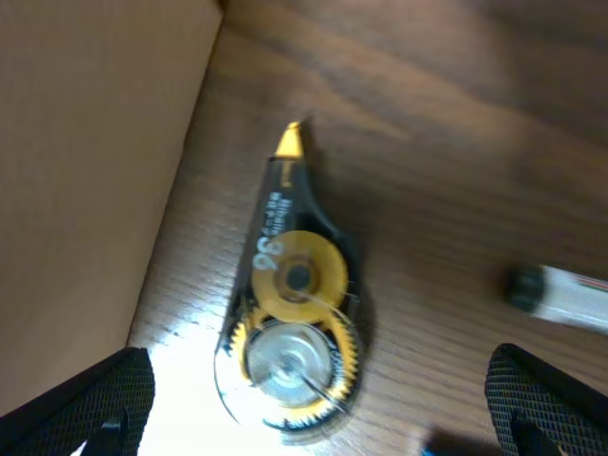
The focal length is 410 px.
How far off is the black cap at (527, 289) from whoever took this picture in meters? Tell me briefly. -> Looks like 0.122 m.
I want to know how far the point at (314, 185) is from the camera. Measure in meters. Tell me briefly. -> The depth is 0.139 m.
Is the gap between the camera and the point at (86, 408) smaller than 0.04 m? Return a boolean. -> false
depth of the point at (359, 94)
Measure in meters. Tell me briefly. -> The camera is 0.138 m from the point at (359, 94).
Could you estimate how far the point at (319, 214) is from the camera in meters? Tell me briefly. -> Around 0.131 m.
